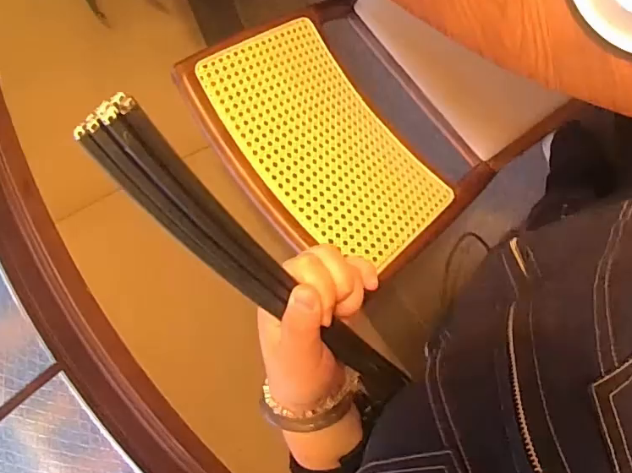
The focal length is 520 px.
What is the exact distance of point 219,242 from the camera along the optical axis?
9.92 inches

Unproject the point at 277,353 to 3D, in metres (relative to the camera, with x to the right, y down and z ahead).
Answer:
(-0.026, 0.068, 0.301)

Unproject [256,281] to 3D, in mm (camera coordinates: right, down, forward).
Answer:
(-32, 23, 272)

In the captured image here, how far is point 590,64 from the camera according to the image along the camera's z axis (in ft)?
1.421

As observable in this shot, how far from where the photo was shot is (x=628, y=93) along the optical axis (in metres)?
0.422

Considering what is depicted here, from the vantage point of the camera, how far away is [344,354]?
1.071ft

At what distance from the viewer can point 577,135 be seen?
3.731 feet

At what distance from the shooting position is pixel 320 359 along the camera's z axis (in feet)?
0.988

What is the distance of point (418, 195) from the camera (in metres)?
0.752

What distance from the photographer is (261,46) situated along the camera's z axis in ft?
2.382

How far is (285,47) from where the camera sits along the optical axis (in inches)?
29.64
